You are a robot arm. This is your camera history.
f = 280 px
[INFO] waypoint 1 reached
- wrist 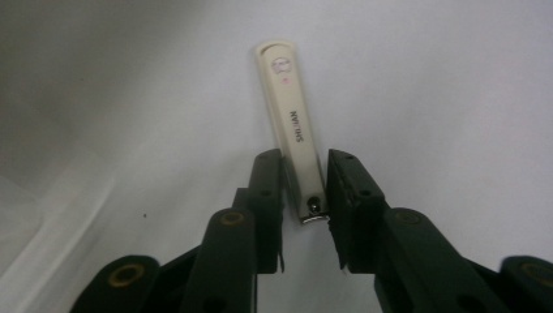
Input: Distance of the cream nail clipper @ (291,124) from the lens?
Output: 0.099 meters
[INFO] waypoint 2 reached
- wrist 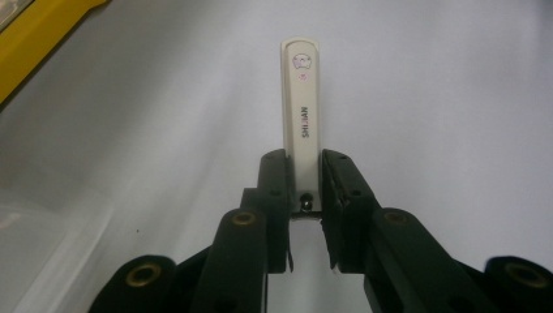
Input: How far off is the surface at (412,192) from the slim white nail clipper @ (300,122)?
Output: 0.102 meters
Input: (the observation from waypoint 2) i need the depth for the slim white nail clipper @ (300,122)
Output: 0.096 meters
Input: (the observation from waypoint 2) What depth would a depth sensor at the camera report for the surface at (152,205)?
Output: 0.142 meters
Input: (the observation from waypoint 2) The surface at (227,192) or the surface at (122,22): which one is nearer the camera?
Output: the surface at (227,192)
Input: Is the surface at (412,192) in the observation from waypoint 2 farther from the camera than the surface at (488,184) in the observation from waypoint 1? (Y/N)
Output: Y
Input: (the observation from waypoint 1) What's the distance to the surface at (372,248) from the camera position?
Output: 0.074 meters
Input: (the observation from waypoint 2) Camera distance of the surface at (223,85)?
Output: 0.168 meters
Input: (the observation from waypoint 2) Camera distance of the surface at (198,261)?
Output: 0.066 meters
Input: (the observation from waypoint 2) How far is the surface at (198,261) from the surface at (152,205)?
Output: 0.087 meters
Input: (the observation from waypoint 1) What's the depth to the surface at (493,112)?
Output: 0.122 meters
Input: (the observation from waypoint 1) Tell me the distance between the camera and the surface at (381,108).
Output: 0.116 meters
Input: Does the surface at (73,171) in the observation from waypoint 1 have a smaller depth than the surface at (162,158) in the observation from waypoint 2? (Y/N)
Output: Y
